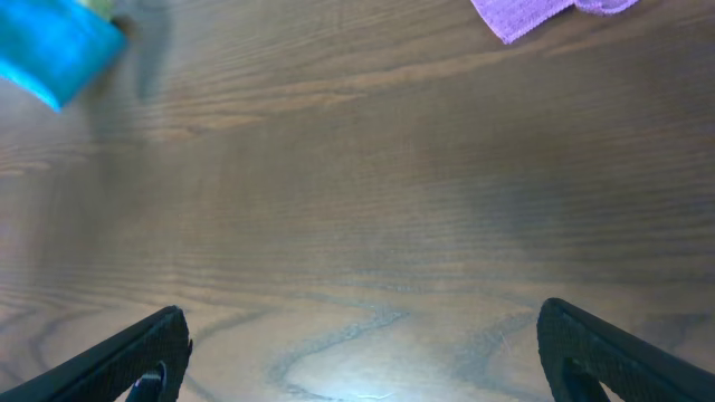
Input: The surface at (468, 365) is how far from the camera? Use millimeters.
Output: 221mm or so.
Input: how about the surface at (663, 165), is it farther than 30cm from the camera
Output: no
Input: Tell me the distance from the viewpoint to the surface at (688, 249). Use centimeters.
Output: That's 19.7cm.
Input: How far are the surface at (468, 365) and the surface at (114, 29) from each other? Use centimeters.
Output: That's roughly 59.3cm.
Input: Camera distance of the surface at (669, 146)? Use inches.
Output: Maybe 8.5in.
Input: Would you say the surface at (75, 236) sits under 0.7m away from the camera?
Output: yes
